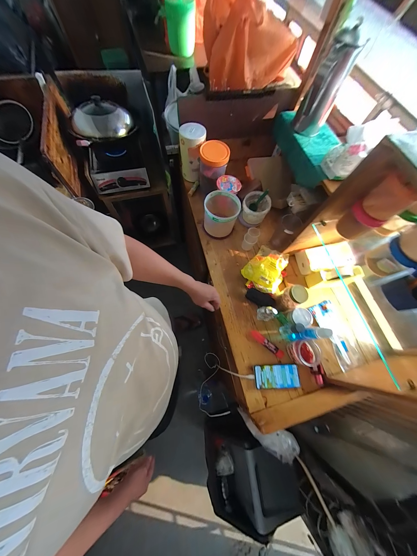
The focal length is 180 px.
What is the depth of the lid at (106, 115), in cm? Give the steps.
Edges: (71, 119), (133, 119)
Physical size across the line of sight ≈ 30.4 cm
Apparent size = 133 - 71 = 62 px
Distance = focal length * physical size / apparent size = 180 * 30.4 / 62 = 88.3 cm
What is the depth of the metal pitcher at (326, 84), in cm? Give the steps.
Edges: (362, 18), (300, 134)
Physical size across the line of sight ≈ 47.8 cm
Apparent size = sqrt((362 - 300)^2 + (134 - 18)^2) = 132 px
Distance = focal length * physical size / apparent size = 180 * 47.8 / 132 = 65.2 cm
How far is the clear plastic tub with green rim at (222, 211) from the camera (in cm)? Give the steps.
Edges: (221, 190), (221, 238)
Physical size across the line of sight ≈ 20.7 cm
Apparent size = 238 - 190 = 48 px
Distance = focal length * physical size / apparent size = 180 * 20.7 / 48 = 77.6 cm
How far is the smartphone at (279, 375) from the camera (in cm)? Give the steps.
Edges: (254, 378), (298, 375)
Physical size across the line of sight ≈ 15.2 cm
Apparent size = sqrt((298 - 254)^2 + (378 - 375)^2) = 44 px
Distance = focal length * physical size / apparent size = 180 * 15.2 / 44 = 62.2 cm
